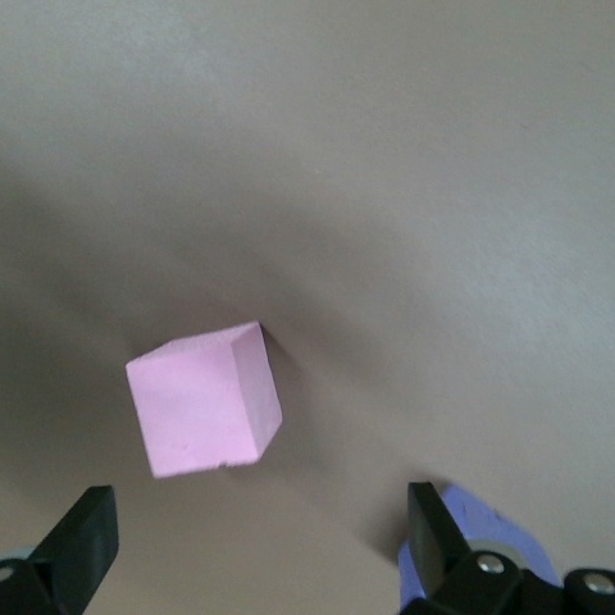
sideways move to the pink block at (x=204, y=391): left 33 mm
the pink block at (x=204, y=391) up/down offset (gripper frame): up 11 mm
the pink block at (x=204, y=391) distance from viewpoint: 241 mm
